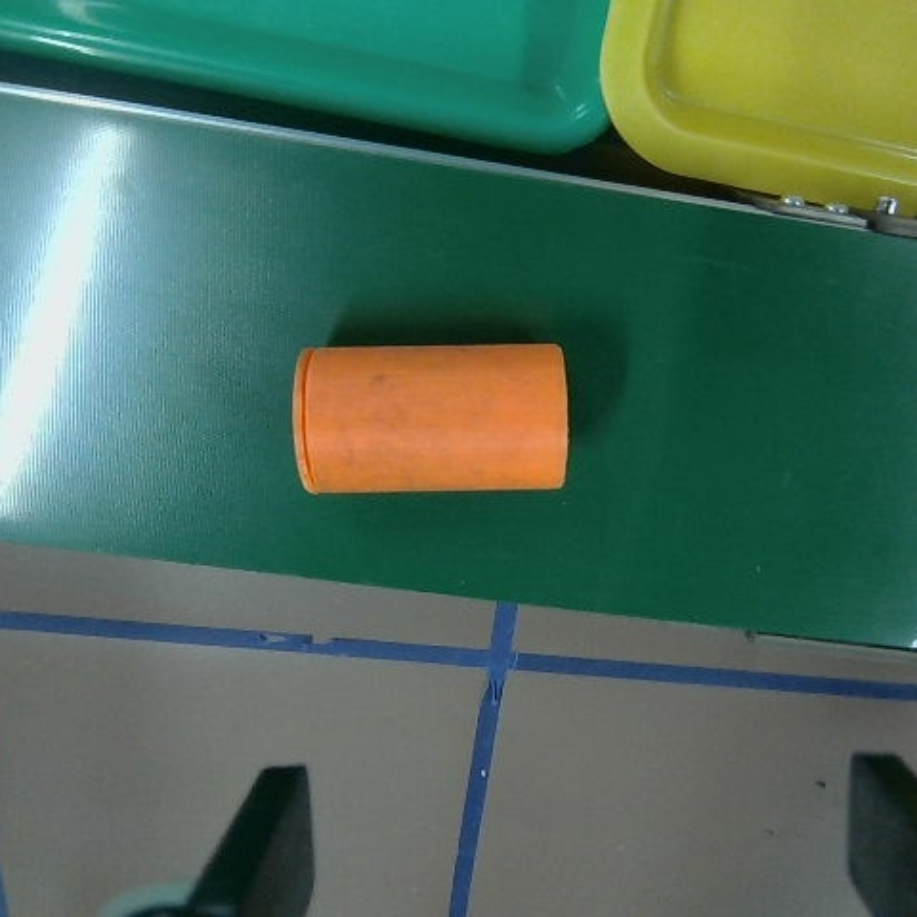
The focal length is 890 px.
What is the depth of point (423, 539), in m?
0.315
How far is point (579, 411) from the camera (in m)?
0.300
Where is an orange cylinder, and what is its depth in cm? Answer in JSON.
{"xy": [386, 419], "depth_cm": 26.2}
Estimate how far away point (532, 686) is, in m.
0.431
